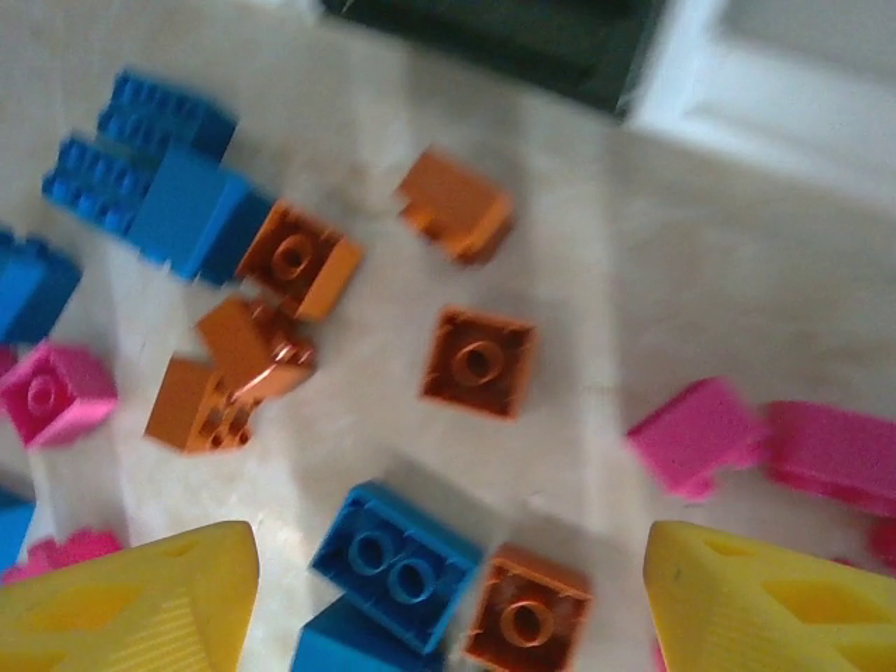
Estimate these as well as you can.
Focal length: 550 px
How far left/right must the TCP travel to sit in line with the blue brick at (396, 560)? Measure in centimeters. 1.7 centimeters left to line up with the blue brick at (396, 560).
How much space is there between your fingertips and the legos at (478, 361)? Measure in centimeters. About 9.2 centimeters.
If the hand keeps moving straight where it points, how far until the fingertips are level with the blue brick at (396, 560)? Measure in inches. 2.5 inches.
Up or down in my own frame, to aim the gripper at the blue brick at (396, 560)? In the end effector's frame, the vertical direction toward the blue brick at (396, 560) is down.
